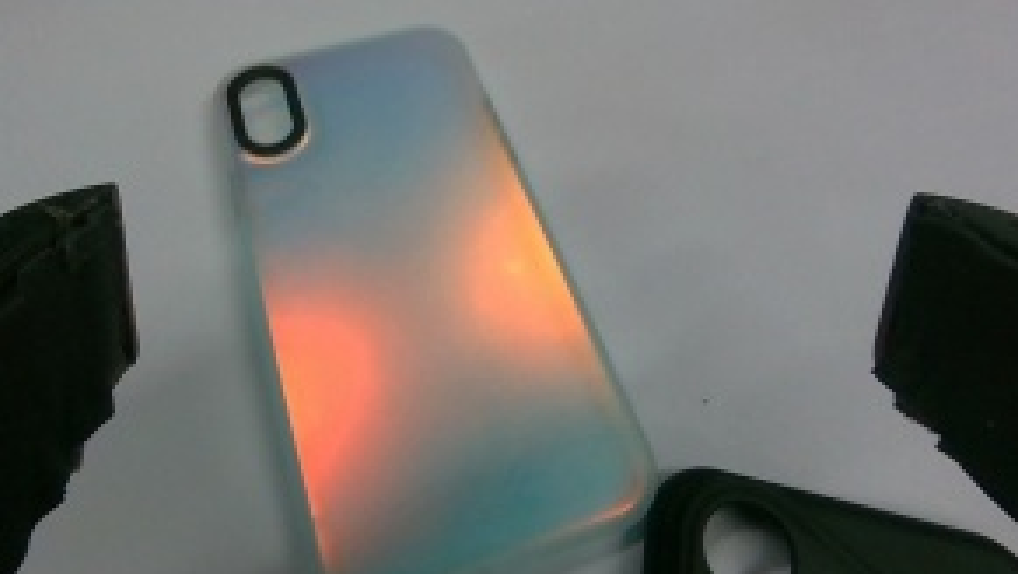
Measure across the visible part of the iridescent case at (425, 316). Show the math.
Actual span: about 7.9 cm
Edges: (257, 359), (569, 281)
Apparent span = sqrt((569 - 257)^2 + (359 - 281)^2) = 322 px
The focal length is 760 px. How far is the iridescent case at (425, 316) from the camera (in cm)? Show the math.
Distance from the camera = focal length * actual span / apparent span = 760 * 7.9 / 322 = 18.6 cm
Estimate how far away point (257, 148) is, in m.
0.21
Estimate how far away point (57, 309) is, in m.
0.07
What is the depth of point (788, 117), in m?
0.23
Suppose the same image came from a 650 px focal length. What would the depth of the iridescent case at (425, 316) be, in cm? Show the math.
Distance from the camera = focal length * actual span / apparent span = 650 * 7.9 / 322 = 15.9 cm
